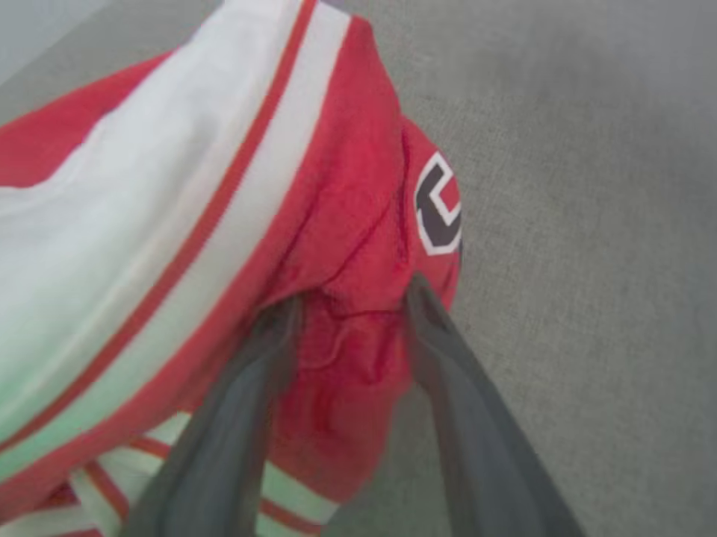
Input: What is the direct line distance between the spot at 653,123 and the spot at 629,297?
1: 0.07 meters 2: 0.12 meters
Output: 2: 0.12 meters
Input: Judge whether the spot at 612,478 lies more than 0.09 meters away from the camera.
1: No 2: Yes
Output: 2: Yes
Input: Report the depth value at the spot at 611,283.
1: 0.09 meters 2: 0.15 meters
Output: 2: 0.15 meters
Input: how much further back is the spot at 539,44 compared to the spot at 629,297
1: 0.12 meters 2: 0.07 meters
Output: 2: 0.07 meters
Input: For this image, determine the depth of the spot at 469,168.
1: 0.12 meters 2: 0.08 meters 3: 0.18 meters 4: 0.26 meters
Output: 3: 0.18 meters
